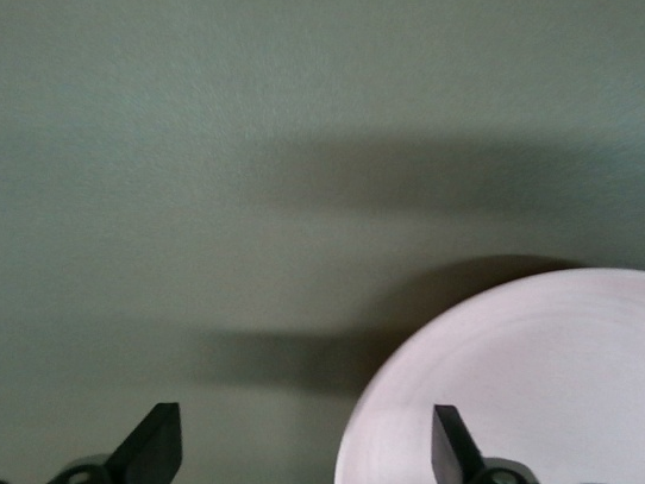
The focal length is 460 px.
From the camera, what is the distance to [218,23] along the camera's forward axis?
0.620 feet

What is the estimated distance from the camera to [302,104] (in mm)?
193

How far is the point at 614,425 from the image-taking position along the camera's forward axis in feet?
0.680

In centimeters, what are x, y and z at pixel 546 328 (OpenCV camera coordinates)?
(10.0, 3.9, 20.0)

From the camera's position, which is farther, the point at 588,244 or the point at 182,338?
the point at 182,338

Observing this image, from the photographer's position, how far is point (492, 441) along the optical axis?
0.700 ft

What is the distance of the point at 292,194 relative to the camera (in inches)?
7.89

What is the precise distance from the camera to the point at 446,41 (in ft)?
0.605

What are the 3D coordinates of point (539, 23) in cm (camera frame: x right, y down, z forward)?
(8.5, -8.6, 18.1)

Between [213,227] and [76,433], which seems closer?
[213,227]

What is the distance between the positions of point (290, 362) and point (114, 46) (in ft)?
0.510

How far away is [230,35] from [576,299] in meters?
0.181

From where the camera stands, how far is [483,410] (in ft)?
0.691

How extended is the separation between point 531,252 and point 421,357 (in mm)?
67

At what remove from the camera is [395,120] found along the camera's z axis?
0.191m

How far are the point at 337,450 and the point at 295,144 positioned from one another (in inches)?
5.84
